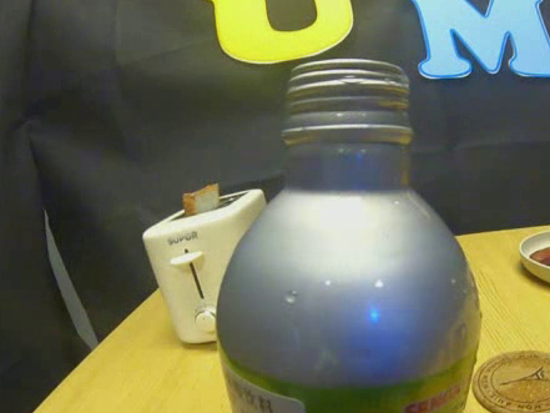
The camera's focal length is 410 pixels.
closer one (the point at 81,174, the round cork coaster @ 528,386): round cork coaster @ 528,386
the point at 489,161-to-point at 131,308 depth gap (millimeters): 118
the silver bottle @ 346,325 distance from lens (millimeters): 68
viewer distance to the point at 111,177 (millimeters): 786
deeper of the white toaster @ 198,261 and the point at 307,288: white toaster @ 198,261
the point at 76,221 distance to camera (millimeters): 803
